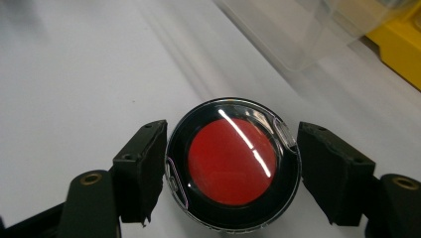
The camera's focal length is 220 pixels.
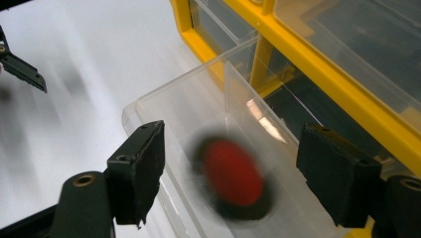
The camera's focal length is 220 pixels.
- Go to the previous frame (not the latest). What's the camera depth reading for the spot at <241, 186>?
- 8 cm
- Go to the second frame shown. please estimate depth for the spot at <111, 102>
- 25 cm
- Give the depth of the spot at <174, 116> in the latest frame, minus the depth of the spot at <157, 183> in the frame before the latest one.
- 11 cm
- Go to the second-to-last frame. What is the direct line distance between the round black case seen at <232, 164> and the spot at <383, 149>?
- 12 cm
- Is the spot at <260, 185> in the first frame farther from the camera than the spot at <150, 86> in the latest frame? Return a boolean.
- false
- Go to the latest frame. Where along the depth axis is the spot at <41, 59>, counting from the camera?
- 29 cm
